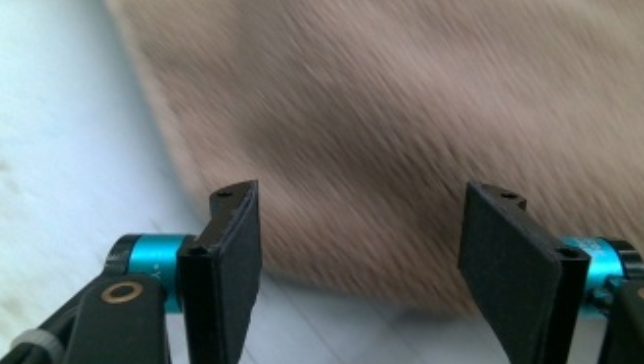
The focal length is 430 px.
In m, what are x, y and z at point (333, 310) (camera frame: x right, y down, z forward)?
(0.004, 0.039, 0.128)

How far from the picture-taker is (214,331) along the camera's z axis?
69mm

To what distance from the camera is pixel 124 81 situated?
0.18 metres

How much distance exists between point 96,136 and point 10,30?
0.08 metres

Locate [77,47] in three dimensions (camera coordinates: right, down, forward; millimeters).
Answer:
(-106, -58, 185)

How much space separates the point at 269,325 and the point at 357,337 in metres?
0.03

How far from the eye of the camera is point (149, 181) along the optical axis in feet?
0.50

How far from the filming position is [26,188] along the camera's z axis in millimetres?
145

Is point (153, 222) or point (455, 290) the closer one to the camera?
point (455, 290)

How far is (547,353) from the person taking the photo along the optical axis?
70 millimetres

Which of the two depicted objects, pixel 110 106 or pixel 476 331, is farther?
pixel 110 106

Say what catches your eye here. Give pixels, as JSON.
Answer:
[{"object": "tan cloth", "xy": [455, 106]}]

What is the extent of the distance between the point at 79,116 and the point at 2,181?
0.04 m

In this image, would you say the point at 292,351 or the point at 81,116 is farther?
the point at 81,116

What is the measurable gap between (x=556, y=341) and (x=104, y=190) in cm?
14.1

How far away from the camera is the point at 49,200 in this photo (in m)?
0.14

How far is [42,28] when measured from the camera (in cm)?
19.0

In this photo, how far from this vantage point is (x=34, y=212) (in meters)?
0.14
